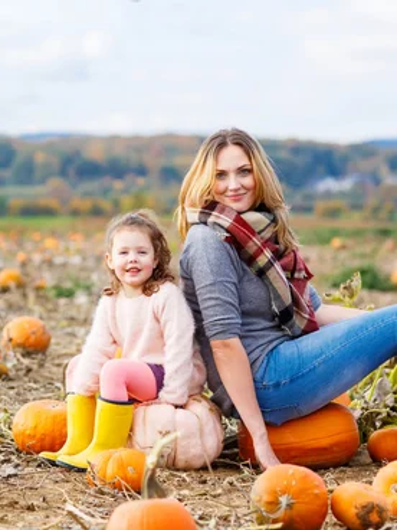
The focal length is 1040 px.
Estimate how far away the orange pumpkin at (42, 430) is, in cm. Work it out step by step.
Endpoints: (11, 426), (66, 426)
Real span ≈ 24.8 cm
Apparent span = 66 − 11 = 55 px
Distance = focal length × real span ÷ apparent span = 1040 × 24.8 ÷ 55 = 468.9 cm
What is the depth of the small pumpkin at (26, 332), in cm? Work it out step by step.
Endpoints: (2, 334), (50, 334)
Real span ≈ 32.0 cm
Apparent span = 50 − 2 = 48 px
Distance = focal length × real span ÷ apparent span = 1040 × 32.0 ÷ 48 = 693.3 cm
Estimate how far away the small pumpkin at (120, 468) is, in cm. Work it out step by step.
Endpoints: (87, 471), (145, 471)
Real span ≈ 22.2 cm
Apparent span = 145 − 87 = 58 px
Distance = focal length × real span ÷ apparent span = 1040 × 22.2 ÷ 58 = 398.1 cm
